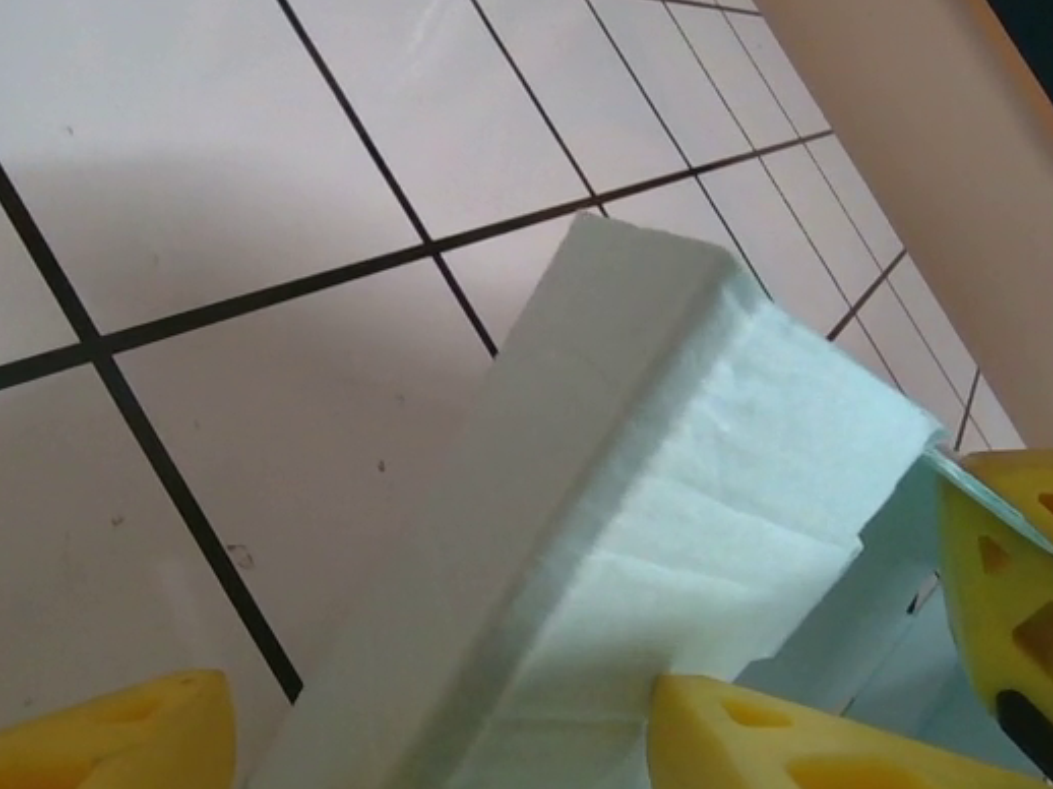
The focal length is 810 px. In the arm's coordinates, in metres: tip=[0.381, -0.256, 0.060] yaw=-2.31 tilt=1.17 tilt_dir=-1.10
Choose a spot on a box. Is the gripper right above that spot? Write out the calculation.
Box: at (659, 456)
Where the gripper would land: (441, 712)
Error right in the picture ~ -0.004 m
Error up in the picture ~ 0.016 m
Picture right, in the arm's axes = (cos(yaw), sin(yaw)) = (cos(-2.31), sin(-2.31)) = (-0.674, -0.739)
Picture up, in the arm's axes = (-sin(yaw), cos(yaw)) = (0.739, -0.674)
Move = error right * picture right + error up * picture up = -0.004 * (-0.674, -0.739) + 0.016 * (0.739, -0.674) = (0.015, -0.008) m
Target = tip + move = (0.381, -0.256) + (0.015, -0.008) = (0.396, -0.264) m
Length of the move = sqrt(0.015**2 + (-0.008)**2) = 0.017 m
Lined up (within 0.02 m)? 0.017 < 0.02, so yes
